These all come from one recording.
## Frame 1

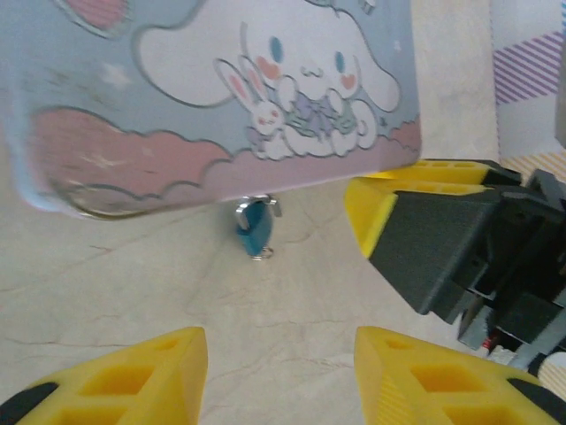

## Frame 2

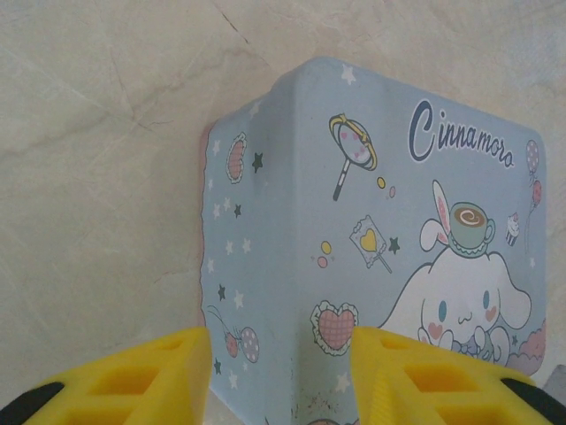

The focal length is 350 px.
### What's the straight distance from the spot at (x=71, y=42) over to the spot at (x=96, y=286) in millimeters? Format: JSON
{"answer_mm": 93}

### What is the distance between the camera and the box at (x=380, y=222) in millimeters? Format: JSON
{"answer_mm": 111}

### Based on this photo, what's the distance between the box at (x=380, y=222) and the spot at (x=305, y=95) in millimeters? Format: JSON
{"answer_mm": 46}

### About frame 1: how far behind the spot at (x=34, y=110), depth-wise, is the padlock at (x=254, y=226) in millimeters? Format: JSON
{"answer_mm": 116}

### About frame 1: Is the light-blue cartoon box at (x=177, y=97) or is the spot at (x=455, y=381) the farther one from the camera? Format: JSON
{"answer": "light-blue cartoon box at (x=177, y=97)"}

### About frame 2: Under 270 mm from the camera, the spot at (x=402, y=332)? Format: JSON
{"answer": true}

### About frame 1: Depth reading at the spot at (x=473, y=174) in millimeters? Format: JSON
{"answer_mm": 170}

